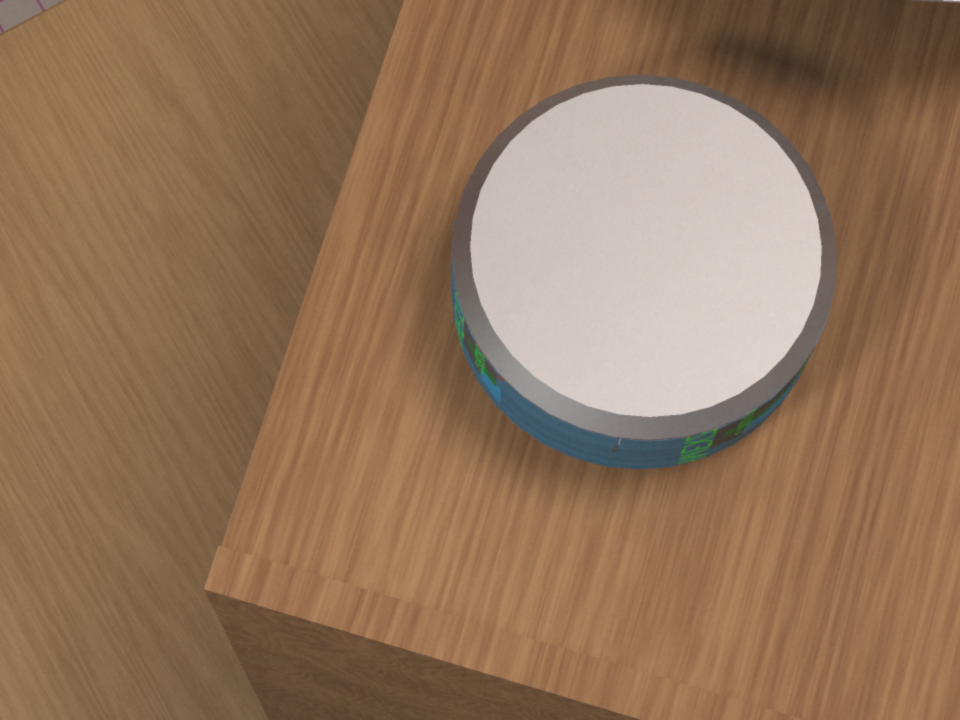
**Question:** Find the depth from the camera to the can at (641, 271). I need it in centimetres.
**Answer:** about 52.8 centimetres

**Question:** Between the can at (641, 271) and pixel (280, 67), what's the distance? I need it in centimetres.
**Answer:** about 46.3 centimetres

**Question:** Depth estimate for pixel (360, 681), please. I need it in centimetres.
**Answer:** about 60.6 centimetres

